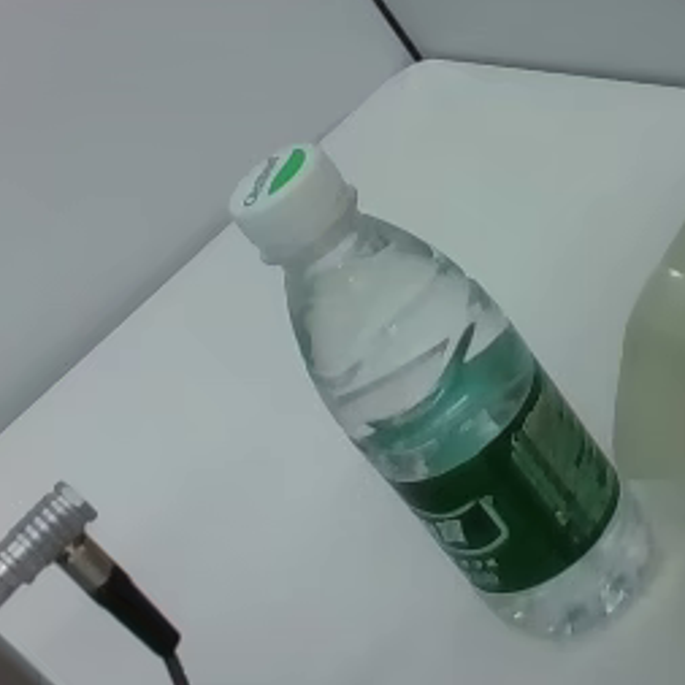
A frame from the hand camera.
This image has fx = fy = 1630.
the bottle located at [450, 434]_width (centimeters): 5.9
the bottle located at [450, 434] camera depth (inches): 18.7
